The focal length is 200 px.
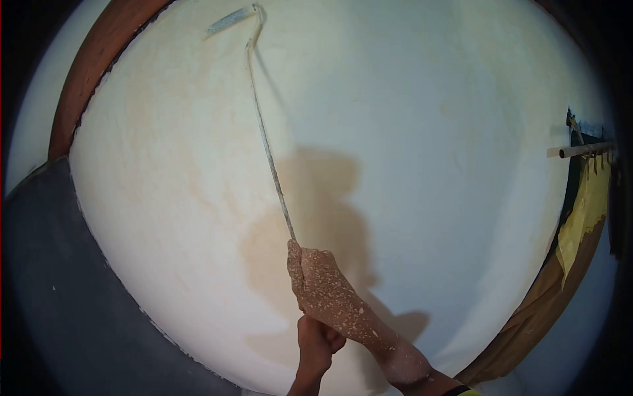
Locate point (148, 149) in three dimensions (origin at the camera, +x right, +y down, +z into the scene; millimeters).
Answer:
(-379, -137, 337)

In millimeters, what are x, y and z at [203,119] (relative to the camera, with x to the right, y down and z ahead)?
(-198, -162, 306)

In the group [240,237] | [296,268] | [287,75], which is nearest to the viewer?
[296,268]

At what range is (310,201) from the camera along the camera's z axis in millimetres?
353

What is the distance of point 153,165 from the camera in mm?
354

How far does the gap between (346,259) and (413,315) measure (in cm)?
32.2

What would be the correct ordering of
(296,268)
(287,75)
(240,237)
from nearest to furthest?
(296,268)
(287,75)
(240,237)

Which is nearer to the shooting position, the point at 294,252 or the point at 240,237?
the point at 294,252

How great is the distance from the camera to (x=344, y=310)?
0.207m

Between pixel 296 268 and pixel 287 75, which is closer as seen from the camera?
pixel 296 268

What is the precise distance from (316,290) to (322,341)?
92 mm

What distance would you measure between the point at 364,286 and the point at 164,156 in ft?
1.736

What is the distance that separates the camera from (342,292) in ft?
0.722

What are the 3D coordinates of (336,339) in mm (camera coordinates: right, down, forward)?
(35, 193, 252)

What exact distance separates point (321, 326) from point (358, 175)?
245mm

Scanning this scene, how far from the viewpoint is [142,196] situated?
40.1cm

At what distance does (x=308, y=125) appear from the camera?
30.1 cm

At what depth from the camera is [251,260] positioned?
0.439 meters

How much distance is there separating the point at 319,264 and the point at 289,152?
18.7 cm

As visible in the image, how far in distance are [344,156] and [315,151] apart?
0.160 ft

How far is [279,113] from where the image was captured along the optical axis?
0.296m

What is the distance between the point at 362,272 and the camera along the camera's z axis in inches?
15.99
